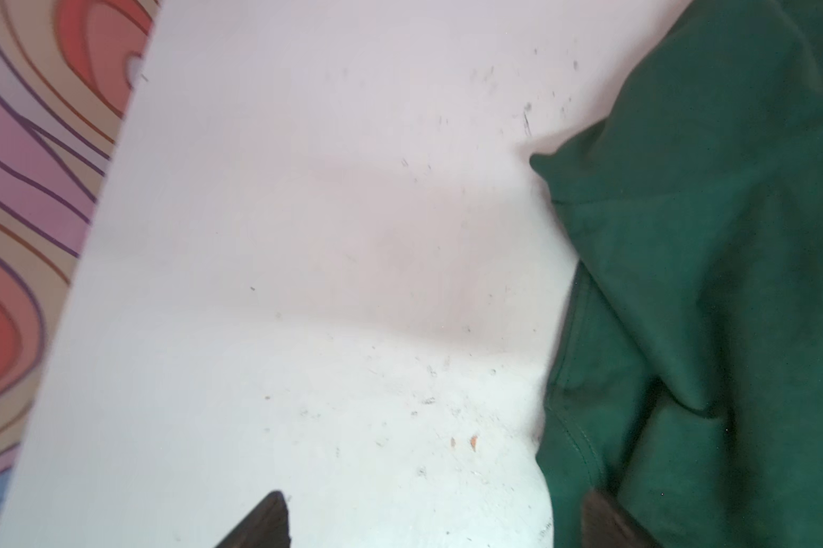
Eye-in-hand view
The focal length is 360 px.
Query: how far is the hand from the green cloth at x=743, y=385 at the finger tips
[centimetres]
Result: 17
